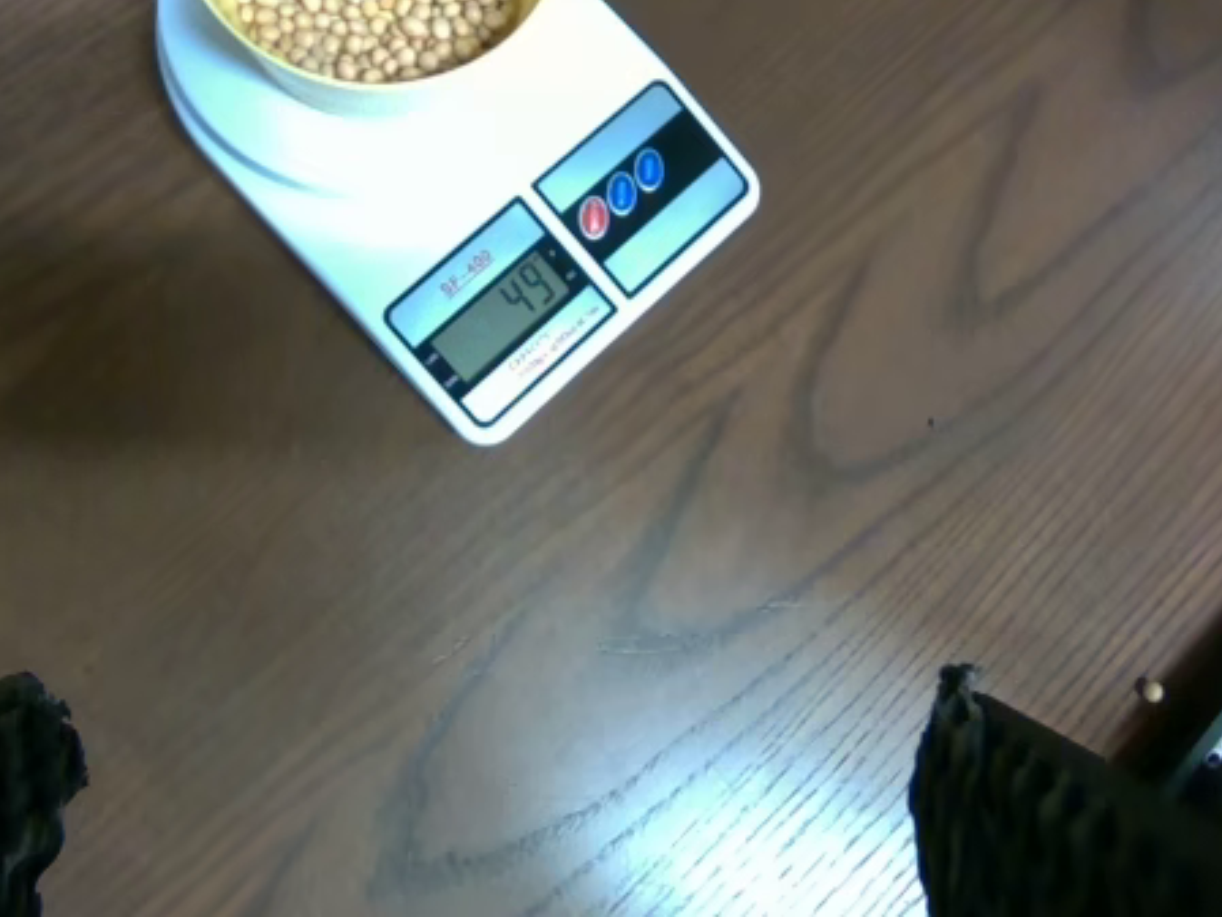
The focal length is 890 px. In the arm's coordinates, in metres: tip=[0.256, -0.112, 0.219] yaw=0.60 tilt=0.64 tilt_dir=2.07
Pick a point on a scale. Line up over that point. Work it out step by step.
Scale: pixel (499, 219)
Going straight down, the gripper lands at: (448, 636)
Offset right in the image ≈ 0.015 m
Offset up in the image ≈ 0.149 m
Image right, in the arm's axes = (cos(yaw), sin(yaw)) = (cos(0.60), sin(0.60)) = (0.825, 0.565)
Image up, in the arm's axes = (-sin(yaw), cos(yaw)) = (-0.565, 0.825)
Move = offset right × image right + offset up × image up = 0.015 × (0.825, 0.565) + 0.149 × (-0.565, 0.825) = (-0.072, 0.131) m
Goal = tip + move = (0.256, -0.112) + (-0.072, 0.131) = (0.184, 0.019) m
Length of the move = √((-0.072)² + 0.131²) = 0.149 m
Lined up to begin with (within 0.02 m)? 0.149 ≥ 0.02, so no
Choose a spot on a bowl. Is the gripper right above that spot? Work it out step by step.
Bowl: pixel (322, 91)
Going straight down, the gripper lands at: (448, 636)
Offset right in the image ≈ -0.044 m
Offset up in the image ≈ 0.164 m
Image right, in the arm's axes = (cos(yaw), sin(yaw)) = (cos(0.60), sin(0.60)) = (0.825, 0.565)
Image up, in the arm's axes = (-sin(yaw), cos(yaw)) = (-0.565, 0.825)
Move = offset right × image right + offset up × image up = -0.044 × (0.825, 0.565) + 0.164 × (-0.565, 0.825) = (-0.129, 0.110) m
Goal = tip + move = (0.256, -0.112) + (-0.129, 0.110) = (0.127, -0.002) m
Length of the move = √((-0.129)² + 0.110²) = 0.170 m
Lined up (within 0.02 m)? 0.170 ≥ 0.02, so no
